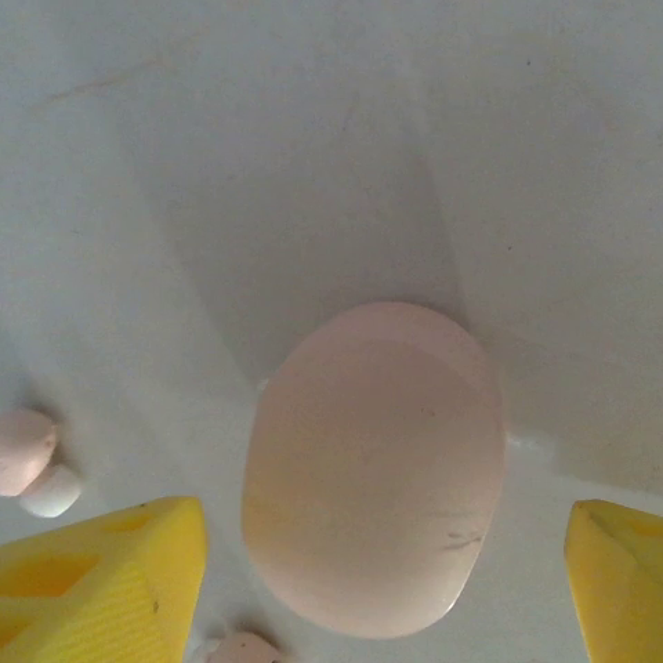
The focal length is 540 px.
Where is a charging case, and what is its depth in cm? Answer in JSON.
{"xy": [375, 470], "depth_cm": 8.5}
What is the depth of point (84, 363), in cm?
12.1
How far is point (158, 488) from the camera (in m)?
0.129
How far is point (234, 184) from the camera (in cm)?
9.9
